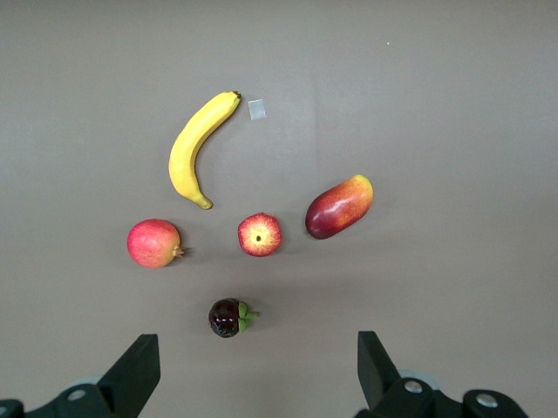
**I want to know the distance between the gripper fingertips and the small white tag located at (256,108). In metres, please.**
The small white tag located at (256,108) is 0.439 m away.

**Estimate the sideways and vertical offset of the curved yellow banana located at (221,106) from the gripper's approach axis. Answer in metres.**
The sideways and vertical offset from the gripper's axis to the curved yellow banana located at (221,106) is 0.081 m to the left and 0.192 m up.

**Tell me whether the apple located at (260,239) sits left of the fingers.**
yes

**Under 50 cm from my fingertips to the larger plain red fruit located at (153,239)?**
yes

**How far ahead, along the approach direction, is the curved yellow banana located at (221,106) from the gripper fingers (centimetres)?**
36.7 cm in the pointing direction.

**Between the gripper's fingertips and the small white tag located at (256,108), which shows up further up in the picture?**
The small white tag located at (256,108) is further up in the picture.

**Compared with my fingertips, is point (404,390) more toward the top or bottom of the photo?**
Point (404,390) is nearer the bottom of the photo than the fingertips.

